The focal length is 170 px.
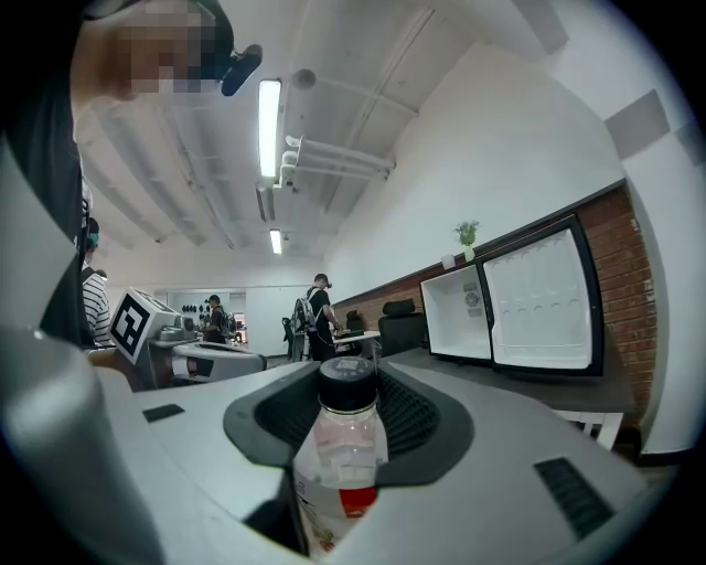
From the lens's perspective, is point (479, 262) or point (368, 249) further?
point (368, 249)

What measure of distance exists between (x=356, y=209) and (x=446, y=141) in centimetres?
203.7

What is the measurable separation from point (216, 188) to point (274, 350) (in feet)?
13.888

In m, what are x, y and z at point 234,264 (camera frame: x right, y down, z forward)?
(-3.707, -0.469, 4.535)

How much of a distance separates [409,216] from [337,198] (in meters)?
1.713

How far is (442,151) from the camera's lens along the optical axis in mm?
1186

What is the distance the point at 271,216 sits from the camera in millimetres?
2619

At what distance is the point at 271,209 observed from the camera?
2427mm

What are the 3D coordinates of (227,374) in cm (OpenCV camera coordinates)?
(-13.0, 9.9, 13.4)

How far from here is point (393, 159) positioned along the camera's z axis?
1.885 meters

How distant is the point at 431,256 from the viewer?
58.57 inches

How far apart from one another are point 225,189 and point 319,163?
213.7cm

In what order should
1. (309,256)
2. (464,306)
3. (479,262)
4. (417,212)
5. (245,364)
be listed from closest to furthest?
(245,364) → (479,262) → (464,306) → (417,212) → (309,256)

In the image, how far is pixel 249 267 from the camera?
4.661 m

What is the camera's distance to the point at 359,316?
3.330 meters

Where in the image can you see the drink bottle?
(344, 441)

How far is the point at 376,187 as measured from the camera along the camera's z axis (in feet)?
7.578

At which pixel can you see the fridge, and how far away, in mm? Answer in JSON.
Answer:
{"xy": [464, 313], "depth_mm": 899}

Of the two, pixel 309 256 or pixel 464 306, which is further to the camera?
pixel 309 256
